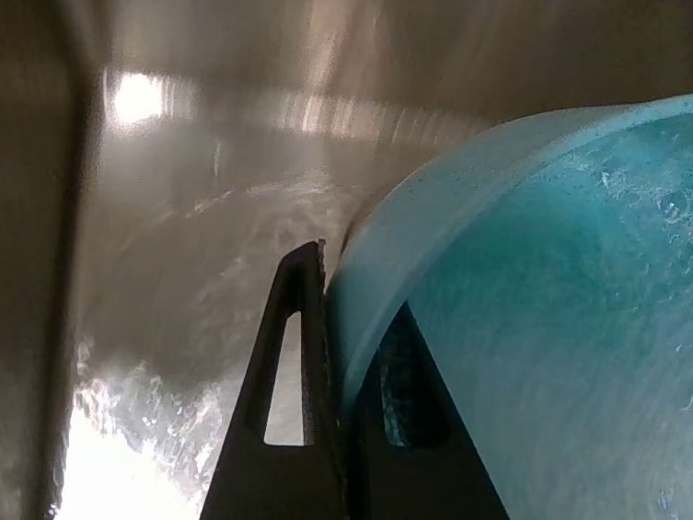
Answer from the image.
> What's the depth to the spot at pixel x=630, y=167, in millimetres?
139
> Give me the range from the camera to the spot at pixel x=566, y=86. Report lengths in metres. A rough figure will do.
0.39
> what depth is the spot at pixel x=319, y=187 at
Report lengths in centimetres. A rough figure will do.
41
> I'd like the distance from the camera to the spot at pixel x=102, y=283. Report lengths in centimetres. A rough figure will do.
36
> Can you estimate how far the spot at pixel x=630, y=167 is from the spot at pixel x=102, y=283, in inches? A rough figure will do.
12
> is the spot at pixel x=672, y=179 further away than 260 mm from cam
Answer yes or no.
No
